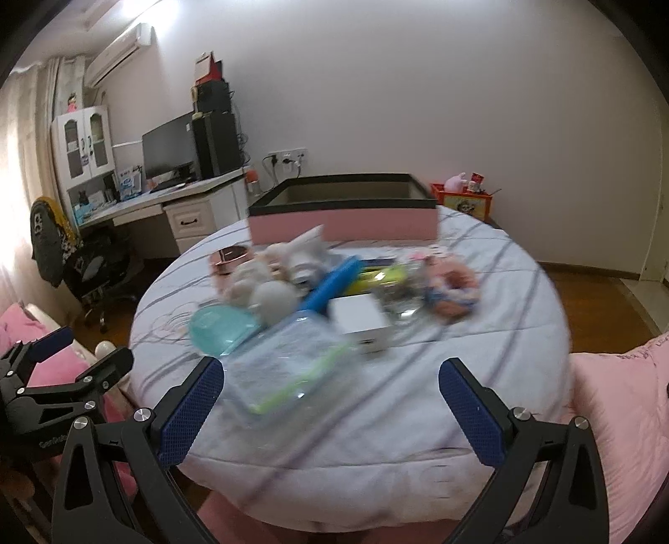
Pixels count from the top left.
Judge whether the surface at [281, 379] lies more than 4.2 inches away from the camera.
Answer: yes
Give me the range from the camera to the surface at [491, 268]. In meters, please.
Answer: roughly 0.267 meters
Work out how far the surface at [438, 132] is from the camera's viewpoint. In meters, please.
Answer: roughly 1.172 meters
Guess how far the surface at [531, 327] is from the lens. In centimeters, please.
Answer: roughly 17.8 centimeters
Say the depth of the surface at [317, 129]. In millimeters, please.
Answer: roughly 1281 millimeters
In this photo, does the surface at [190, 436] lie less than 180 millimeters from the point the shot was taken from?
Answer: yes
